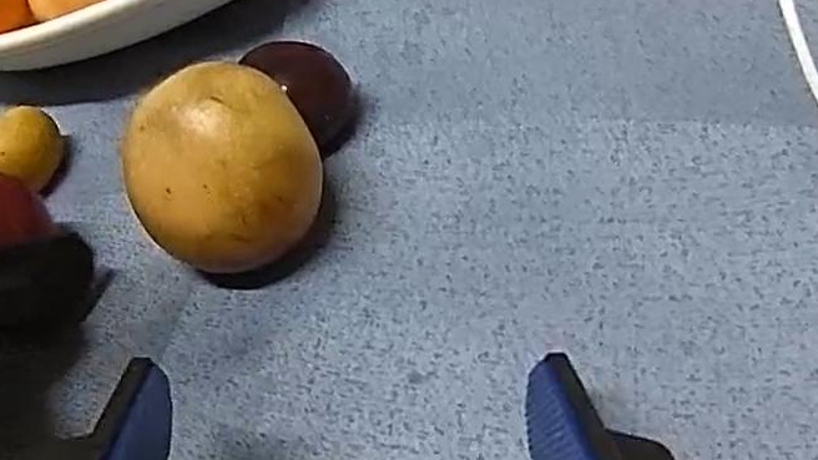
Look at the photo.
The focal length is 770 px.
I need to know whether the big yellow fruit at (222, 166) is narrow enough for fingers that open to 10 cm. Is it? Write 1 for yes and 0 for no. 1
Tell me which way the big yellow fruit at (222, 166) should move sideways to be centred in the frame. right
